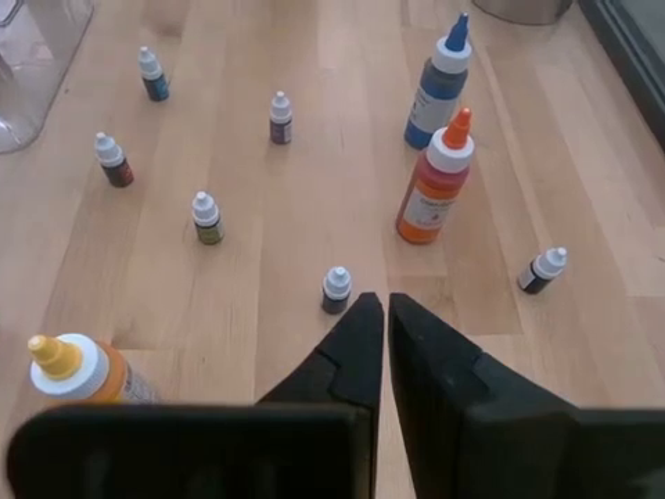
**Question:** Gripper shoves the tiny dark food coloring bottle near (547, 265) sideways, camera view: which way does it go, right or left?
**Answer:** Right.

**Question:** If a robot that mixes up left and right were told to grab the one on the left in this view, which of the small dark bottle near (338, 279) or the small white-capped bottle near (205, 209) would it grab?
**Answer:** The small dark bottle.

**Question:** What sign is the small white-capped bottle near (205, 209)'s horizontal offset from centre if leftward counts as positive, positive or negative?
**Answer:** Positive.

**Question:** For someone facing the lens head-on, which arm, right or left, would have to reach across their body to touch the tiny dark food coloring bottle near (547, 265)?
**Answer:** Right.

